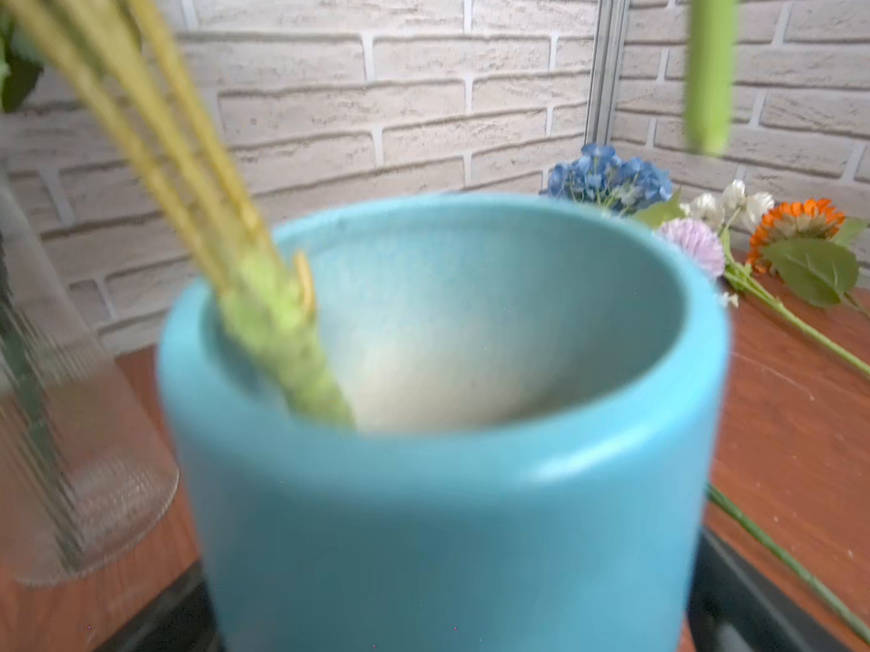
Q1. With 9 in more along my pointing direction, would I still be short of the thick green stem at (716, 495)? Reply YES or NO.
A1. NO

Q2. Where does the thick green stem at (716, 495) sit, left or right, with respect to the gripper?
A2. The answer is right.

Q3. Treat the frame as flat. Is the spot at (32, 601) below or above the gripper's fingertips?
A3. The spot at (32, 601) appears below the gripper's fingertips in the frame.

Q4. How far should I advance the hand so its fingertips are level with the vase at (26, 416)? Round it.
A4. Approx. 4 in.

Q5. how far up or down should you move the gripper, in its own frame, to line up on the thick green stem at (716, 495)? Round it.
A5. Move the gripper 5 in down.

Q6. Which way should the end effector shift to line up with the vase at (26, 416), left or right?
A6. Left, that's it.

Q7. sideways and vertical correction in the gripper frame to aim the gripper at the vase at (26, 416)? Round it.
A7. It's 9 in left and 2 in down in the gripper's frame.

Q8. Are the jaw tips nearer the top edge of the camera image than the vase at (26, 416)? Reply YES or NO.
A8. NO.

